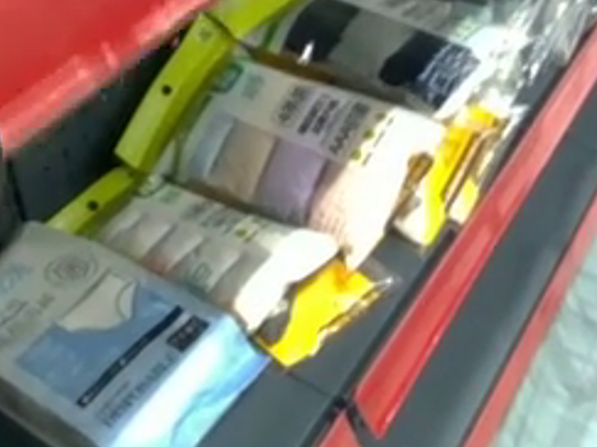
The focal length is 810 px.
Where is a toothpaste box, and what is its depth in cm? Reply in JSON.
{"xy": [106, 359], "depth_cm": 49.5}
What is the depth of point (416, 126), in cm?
61.0
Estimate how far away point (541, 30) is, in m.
0.797
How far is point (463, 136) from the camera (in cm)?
63.5
